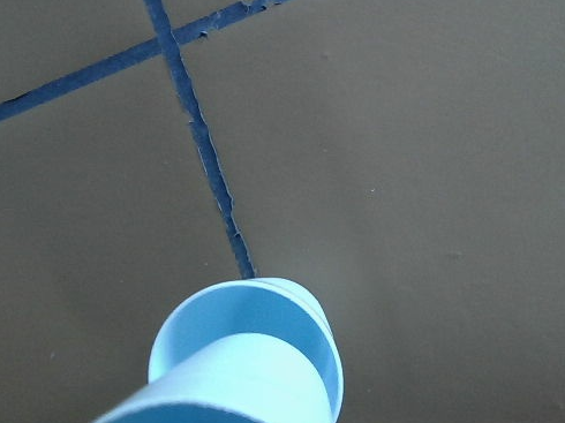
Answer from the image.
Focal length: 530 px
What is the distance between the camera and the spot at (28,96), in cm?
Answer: 31.0 cm.
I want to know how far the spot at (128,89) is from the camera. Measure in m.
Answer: 0.302 m.
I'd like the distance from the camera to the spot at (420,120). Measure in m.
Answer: 0.279 m.
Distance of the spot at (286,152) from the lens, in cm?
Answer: 29.0 cm.
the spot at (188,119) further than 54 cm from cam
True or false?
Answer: False.
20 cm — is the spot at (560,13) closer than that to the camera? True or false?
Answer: False.
